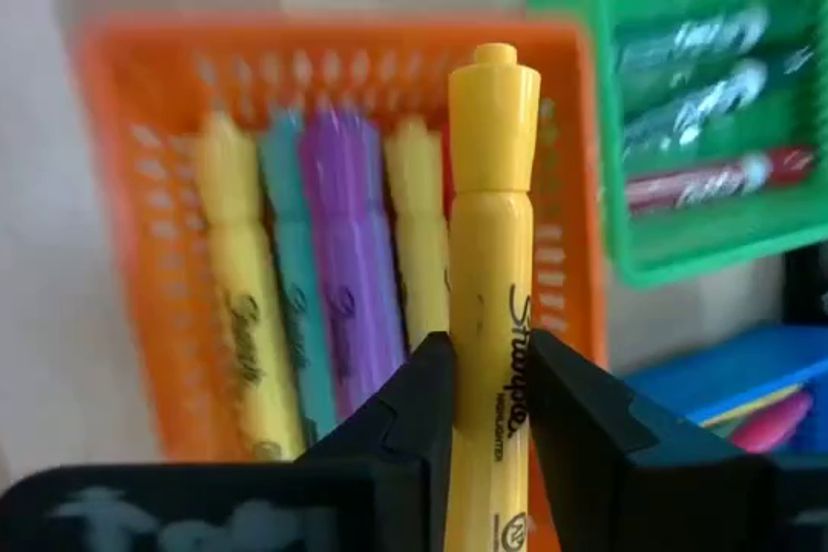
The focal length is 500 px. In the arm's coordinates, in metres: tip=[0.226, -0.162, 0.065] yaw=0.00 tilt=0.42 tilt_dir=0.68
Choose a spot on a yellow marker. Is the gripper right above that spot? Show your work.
Yellow marker: at (494, 86)
Where the gripper would land: (429, 316)
Offset right in the picture ≈ -0.009 m, ignoring height (the point only appears right of the landing spot because of the viewpoint)
Offset up in the picture ≈ 0.053 m
Picture right, in the arm's axes = (cos(yaw), sin(yaw)) = (cos(0.00), sin(0.00)) = (1.000, 0.000)
Picture up, in the arm's axes = (-sin(yaw), cos(yaw)) = (0.000, 1.000)
Move = offset right * picture right + offset up * picture up = -0.009 * (1.000, 0.000) + 0.053 * (0.000, 1.000) = (-0.009, 0.053) m
Goal = tip + move = (0.226, -0.162) + (-0.009, 0.053) = (0.217, -0.109) m
Length of the move = sqrt((-0.009)^2 + 0.053^2) = 0.054 m
Lined up (within 0.02 m)? 0.054 >= 0.02, so no
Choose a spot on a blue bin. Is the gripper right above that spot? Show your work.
Blue bin: at (736, 370)
Where the gripper would land: (429, 316)
Offset right in the picture ≈ 0.122 m
Offset up in the picture ≈ -0.027 m
Picture right, in the arm's axes = (cos(yaw), sin(yaw)) = (cos(0.00), sin(0.00)) = (1.000, 0.000)
Picture up, in the arm's axes = (-sin(yaw), cos(yaw)) = (0.000, 1.000)
Move = offset right * picture right + offset up * picture up = 0.122 * (1.000, 0.000) + (-0.027) * (0.000, 1.000) = (0.122, -0.027) m
Goal = tip + move = (0.226, -0.162) + (0.122, -0.027) = (0.348, -0.189) m
Length of the move = sqrt(0.122^2 + (-0.027)^2) = 0.125 m
Lined up (within 0.02 m)? 0.125 >= 0.02, so no
